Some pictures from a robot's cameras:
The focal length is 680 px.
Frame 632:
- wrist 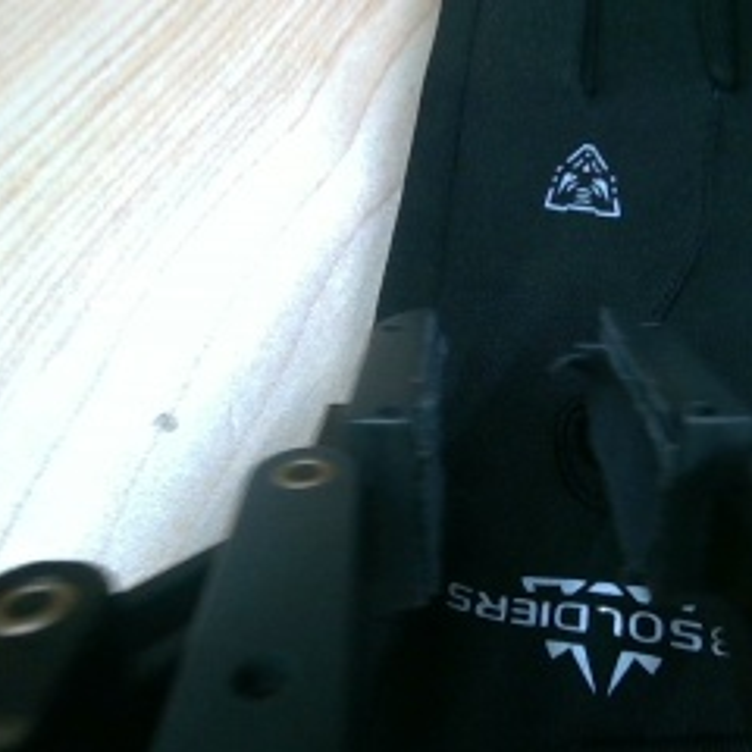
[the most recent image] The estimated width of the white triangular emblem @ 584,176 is 14 mm.
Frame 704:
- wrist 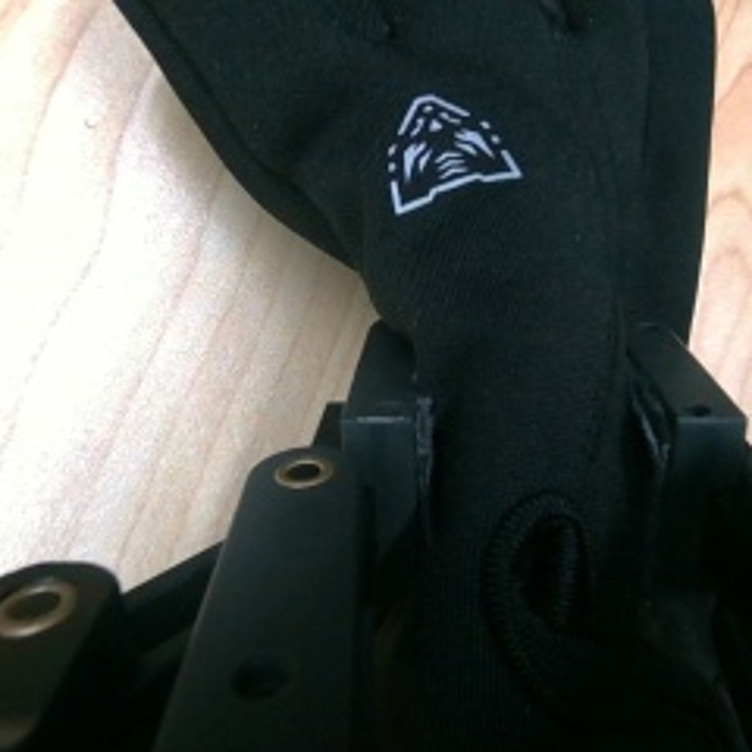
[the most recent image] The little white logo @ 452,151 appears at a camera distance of 95 mm.
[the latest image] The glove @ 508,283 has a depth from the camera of 90 mm.
